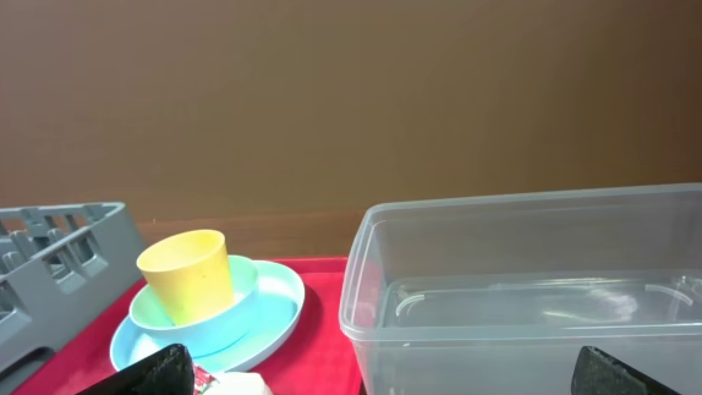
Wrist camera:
After a horizontal flip (left swapped with right), which half of the image would the yellow cup be in, right or left? Answer in JSON.
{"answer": "right"}
In photo terms, if a rope tied to the yellow cup is pulled leftwards, does the yellow cup move away from the centre or toward the centre? Answer in JSON.
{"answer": "away from the centre"}
Moving the bowl at (x=208, y=335) away from the photo's centre by pushing: which side is the pusher on, right or left? Answer in JSON.
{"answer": "right"}
